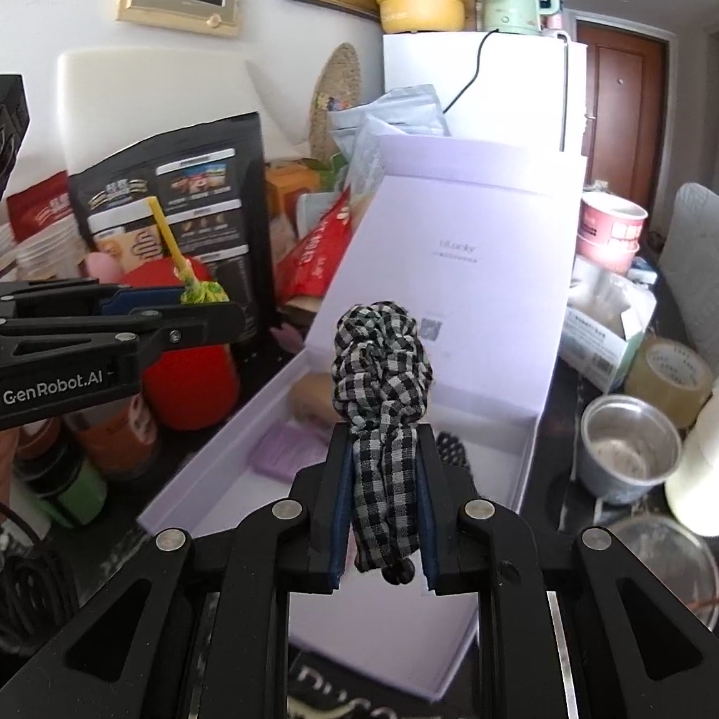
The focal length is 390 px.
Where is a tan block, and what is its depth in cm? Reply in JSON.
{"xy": [311, 397], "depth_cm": 31.9}
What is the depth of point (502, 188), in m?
0.370
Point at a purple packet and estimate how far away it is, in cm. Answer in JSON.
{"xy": [287, 450], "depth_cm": 30.5}
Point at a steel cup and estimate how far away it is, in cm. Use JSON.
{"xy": [627, 450], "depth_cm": 29.5}
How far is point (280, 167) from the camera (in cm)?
58.7
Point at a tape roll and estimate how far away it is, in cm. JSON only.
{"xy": [669, 373], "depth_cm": 33.8}
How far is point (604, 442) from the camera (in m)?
0.307
